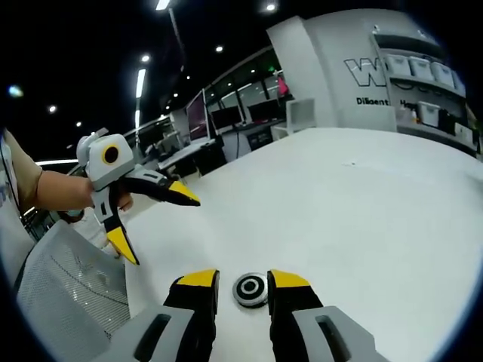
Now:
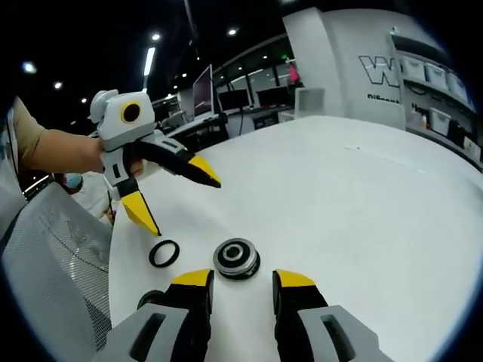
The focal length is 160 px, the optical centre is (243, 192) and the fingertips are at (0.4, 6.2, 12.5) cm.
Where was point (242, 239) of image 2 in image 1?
[255, 273]
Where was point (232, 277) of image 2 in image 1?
[249, 307]
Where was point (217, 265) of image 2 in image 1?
[235, 295]
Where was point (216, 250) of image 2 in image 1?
[235, 283]
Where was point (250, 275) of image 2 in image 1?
[264, 303]
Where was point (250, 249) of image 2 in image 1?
[263, 281]
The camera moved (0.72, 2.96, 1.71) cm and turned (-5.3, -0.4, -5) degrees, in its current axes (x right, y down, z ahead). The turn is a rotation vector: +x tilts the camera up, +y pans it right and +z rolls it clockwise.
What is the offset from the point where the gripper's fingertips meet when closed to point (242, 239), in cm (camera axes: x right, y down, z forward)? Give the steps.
Same point in image 1: (255, 273)
Lens distortion: too large to triangulate
Depth ≈ 15.4 cm
Right of the camera = (x - centre x) × depth / focal length = (242 - 243) × 15.4 / 160 = -0.1 cm
Down from the camera = (y - centre y) × depth / focal length = (239 - 192) × 15.4 / 160 = 4.5 cm
Offset = (right, down, depth) - fingertips = (-0.1, 4.5, 15.4) - (0.4, 6.2, 12.5) = (-0.5, -1.7, 2.9) cm
Would closing now pinch that exact spot? no
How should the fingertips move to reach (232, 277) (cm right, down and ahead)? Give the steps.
Same point in image 1: (249, 307)
Lens distortion: too large to triangulate
Depth ≈ 13.1 cm
Right of the camera ≈ -1.0 cm
Down from the camera ≈ 7.8 cm
Offset = (right, down, depth) - fingertips = (-1.0, 7.8, 13.1) - (0.4, 6.2, 12.5) = (-1.4, 1.6, 0.6) cm
Would closing now pinch that exact spot? maybe
